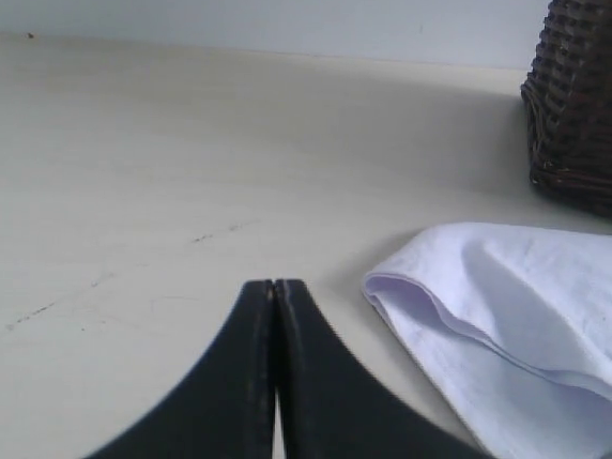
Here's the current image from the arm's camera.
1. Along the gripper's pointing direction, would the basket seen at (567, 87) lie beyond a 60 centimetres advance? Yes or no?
no
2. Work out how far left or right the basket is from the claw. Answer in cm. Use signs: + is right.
23.9
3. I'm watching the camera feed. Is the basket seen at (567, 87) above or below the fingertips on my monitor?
above
